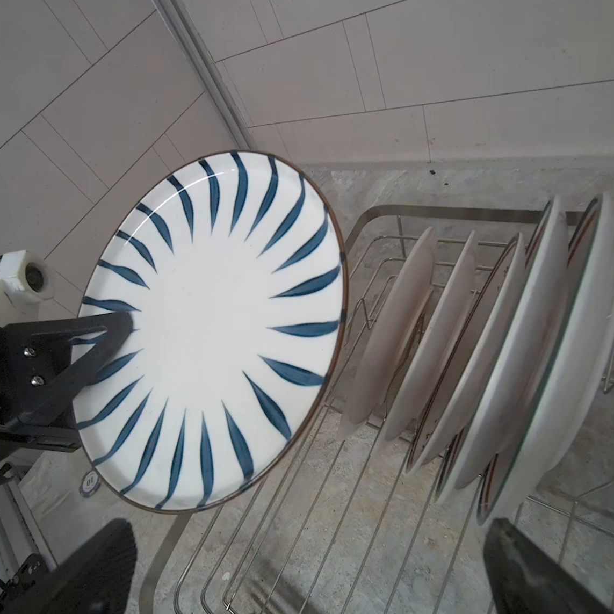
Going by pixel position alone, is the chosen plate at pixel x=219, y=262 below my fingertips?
No.
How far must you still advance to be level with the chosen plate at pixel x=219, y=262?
16.0 cm along the approach axis.
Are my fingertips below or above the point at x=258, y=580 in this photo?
In the photo, the fingertips are above the point at x=258, y=580.
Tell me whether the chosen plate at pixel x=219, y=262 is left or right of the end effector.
Left for the chosen plate at pixel x=219, y=262.
